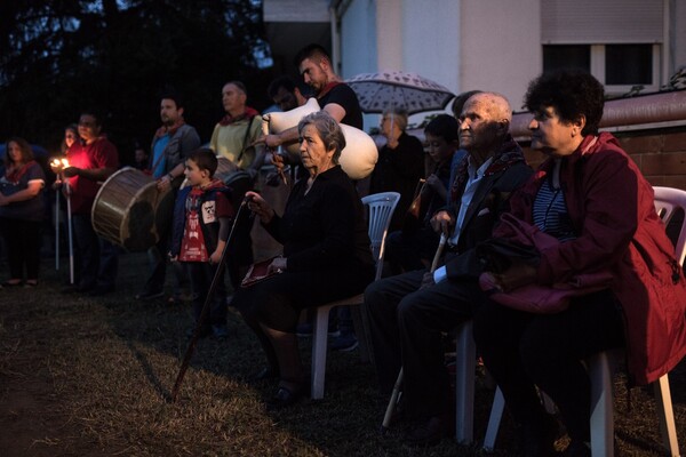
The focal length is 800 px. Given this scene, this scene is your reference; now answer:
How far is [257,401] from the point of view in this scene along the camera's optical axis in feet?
14.2

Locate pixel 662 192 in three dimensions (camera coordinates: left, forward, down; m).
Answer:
(-1.44, 3.58, -0.16)

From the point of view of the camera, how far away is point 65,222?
12.4 meters

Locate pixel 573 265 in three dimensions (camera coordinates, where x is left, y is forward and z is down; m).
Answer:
(-0.84, 2.89, 0.13)

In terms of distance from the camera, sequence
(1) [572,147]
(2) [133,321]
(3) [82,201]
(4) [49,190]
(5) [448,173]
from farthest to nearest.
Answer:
(4) [49,190] > (3) [82,201] > (2) [133,321] > (5) [448,173] > (1) [572,147]

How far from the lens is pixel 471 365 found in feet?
11.9

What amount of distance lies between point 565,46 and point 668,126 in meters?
4.87

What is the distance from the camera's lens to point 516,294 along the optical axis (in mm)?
3020

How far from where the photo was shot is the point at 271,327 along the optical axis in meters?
4.34

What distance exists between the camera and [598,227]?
9.47ft

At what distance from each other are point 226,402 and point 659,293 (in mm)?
2352

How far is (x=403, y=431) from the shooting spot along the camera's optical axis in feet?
12.3

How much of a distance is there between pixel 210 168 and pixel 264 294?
6.49ft

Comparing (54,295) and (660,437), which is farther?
(54,295)

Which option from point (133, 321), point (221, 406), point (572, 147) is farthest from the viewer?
point (133, 321)

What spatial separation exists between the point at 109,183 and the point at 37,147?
774cm

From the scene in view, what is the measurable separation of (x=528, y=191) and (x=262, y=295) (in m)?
1.64

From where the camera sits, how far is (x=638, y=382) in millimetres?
2871

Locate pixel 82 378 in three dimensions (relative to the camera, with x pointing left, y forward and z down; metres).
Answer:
(1.59, 4.88, 0.92)

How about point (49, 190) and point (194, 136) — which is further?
point (49, 190)

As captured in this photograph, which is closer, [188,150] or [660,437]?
[660,437]

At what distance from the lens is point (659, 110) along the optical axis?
4707 millimetres

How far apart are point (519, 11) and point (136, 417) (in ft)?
22.1
